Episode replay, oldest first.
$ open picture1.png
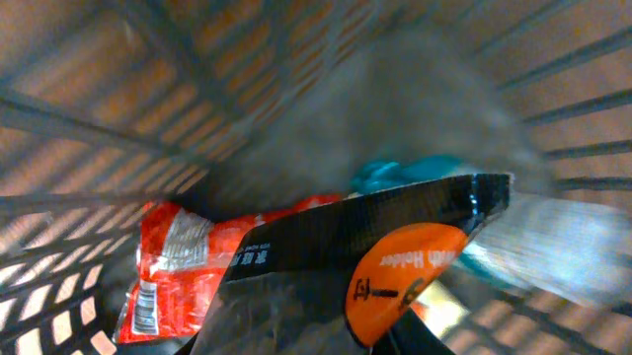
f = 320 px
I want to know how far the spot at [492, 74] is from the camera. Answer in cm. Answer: Approx. 25.8 cm
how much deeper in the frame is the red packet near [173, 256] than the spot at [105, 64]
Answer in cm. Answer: Approx. 13.4 cm
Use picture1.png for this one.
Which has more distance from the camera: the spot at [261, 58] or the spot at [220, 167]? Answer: The spot at [220, 167]
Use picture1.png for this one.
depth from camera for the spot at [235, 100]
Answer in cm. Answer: Approx. 16.0 cm
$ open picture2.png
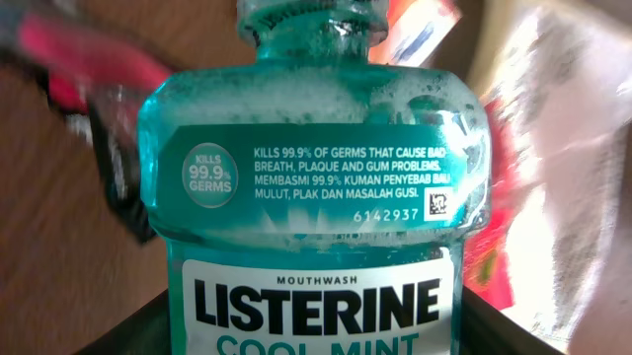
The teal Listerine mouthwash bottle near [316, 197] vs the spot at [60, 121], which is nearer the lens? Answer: The teal Listerine mouthwash bottle near [316, 197]
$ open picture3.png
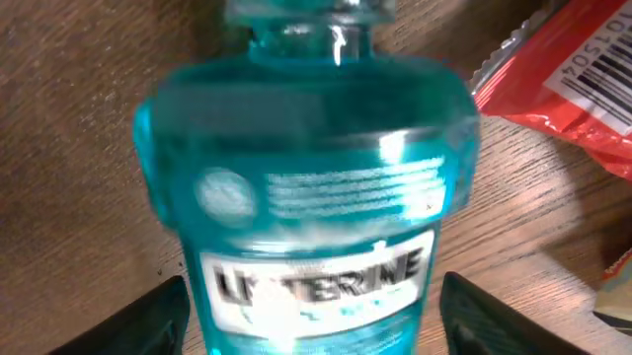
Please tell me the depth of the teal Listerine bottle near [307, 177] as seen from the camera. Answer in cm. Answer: Approx. 6.0 cm
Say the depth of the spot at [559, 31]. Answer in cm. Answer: Approx. 7.0 cm
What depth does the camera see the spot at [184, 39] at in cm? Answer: Approx. 8.4 cm
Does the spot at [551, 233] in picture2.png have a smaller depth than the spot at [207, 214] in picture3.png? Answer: No
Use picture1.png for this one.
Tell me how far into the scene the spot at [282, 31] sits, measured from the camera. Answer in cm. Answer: Approx. 13.3 cm
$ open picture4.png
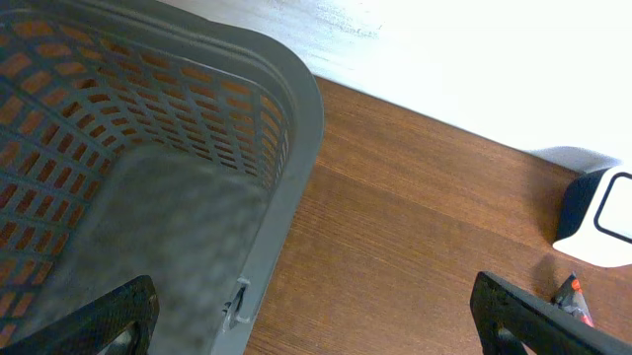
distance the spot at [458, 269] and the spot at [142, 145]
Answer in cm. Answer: Approx. 48.7 cm
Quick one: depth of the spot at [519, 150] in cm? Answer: Approx. 52.4 cm
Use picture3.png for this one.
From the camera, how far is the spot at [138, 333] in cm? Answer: Approx. 6.9 cm
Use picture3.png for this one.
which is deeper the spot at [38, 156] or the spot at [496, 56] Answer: The spot at [38, 156]
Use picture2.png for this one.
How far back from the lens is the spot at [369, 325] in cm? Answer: Approx. 6.0 cm
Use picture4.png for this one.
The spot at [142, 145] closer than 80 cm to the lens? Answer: Yes
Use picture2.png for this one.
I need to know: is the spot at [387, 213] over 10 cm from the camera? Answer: No
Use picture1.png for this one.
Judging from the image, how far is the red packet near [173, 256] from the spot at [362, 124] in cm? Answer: Approx. 17.3 cm
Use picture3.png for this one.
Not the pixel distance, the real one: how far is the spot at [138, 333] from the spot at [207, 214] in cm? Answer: Approx. 3.2 cm
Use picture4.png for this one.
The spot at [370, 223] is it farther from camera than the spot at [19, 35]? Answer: Yes
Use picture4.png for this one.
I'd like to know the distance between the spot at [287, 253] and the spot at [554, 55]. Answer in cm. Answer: Approx. 40.5 cm
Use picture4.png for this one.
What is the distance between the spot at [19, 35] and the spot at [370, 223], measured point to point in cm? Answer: Approx. 42.8 cm
